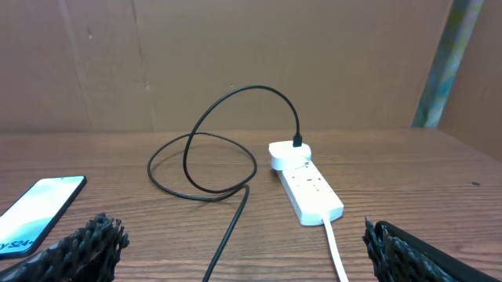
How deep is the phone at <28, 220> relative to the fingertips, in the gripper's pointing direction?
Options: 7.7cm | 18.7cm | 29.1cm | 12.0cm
18.7cm
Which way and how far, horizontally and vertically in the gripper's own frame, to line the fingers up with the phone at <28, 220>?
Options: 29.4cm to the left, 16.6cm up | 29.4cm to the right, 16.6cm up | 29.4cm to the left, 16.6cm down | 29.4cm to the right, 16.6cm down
29.4cm to the left, 16.6cm down
